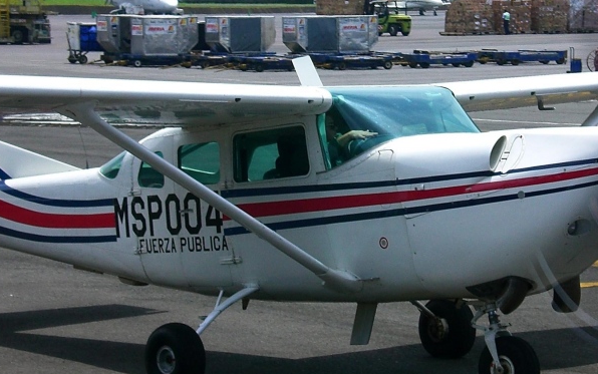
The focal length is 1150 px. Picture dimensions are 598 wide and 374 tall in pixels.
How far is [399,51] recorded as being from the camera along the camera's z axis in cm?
5605

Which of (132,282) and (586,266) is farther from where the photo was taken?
(132,282)

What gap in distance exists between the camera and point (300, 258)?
855 cm

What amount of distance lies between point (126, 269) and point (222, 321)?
157 centimetres

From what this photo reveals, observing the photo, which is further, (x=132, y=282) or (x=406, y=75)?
(x=406, y=75)

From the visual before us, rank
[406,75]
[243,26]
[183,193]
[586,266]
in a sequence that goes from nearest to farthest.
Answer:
[586,266] < [183,193] < [406,75] < [243,26]

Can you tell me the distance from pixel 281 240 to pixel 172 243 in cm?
139

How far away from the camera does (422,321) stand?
966cm

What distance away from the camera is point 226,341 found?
10.4 metres

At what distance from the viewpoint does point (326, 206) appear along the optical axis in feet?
28.3

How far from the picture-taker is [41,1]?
7380 centimetres

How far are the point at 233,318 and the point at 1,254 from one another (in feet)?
16.4

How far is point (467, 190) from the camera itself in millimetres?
7767

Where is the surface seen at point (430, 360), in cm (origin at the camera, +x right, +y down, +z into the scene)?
(110, 145, 957)

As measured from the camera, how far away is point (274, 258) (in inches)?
354

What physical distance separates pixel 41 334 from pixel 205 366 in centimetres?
258

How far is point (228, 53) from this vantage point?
167 feet

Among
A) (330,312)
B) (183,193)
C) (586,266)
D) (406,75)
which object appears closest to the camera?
(586,266)

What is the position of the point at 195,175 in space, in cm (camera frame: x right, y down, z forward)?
(-84, -9, 936)

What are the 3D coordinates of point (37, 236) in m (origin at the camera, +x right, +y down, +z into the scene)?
(-2.36, 0.45, 10.54)

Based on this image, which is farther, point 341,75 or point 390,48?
point 390,48

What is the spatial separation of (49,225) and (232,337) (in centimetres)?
193

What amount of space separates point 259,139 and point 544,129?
2306 mm
